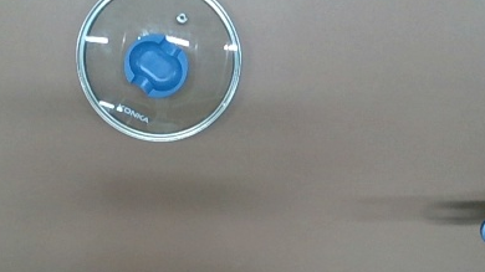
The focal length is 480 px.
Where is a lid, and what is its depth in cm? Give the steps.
Location: (158, 44)
Endpoints: (77, 58), (240, 58)
Apparent size = 240 − 77 = 163 px
Actual size ≈ 16.9 cm
Distance from the camera = focal length × actual size ÷ apparent size = 480 × 16.9 ÷ 163 = 49.8 cm
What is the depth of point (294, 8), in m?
0.498
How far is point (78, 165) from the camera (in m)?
0.536
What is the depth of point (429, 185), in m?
0.553
